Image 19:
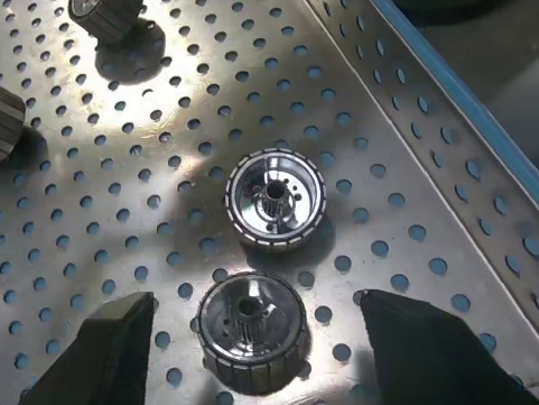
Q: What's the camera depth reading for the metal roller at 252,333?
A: Approximately 5.9in.
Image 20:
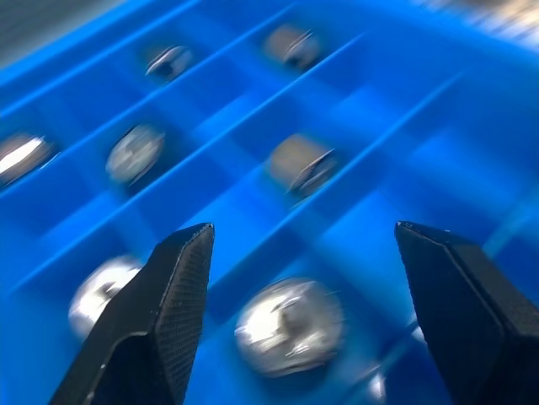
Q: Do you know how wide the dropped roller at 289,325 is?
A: Around 1.6in, I'd say.
